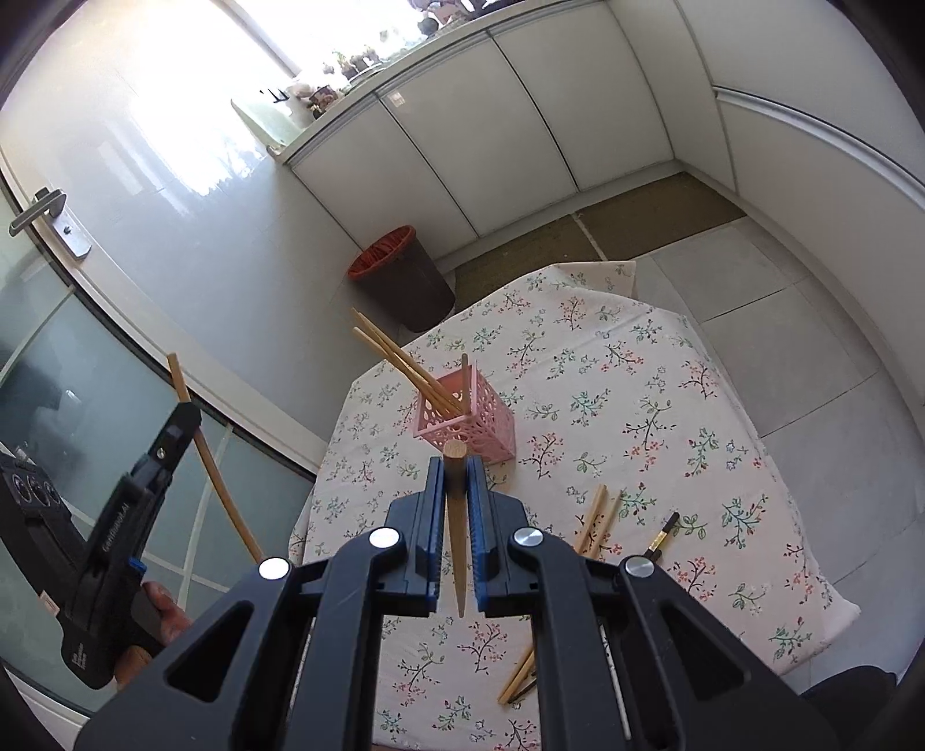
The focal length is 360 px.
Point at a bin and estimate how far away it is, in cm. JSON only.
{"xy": [396, 272], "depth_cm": 102.8}
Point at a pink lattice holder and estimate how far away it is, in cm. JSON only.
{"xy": [486, 428], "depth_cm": 36.8}
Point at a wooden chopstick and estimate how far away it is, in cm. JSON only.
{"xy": [515, 681], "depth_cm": 24.0}
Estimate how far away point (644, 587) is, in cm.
5.5
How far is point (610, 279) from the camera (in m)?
0.57
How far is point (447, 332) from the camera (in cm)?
61.8
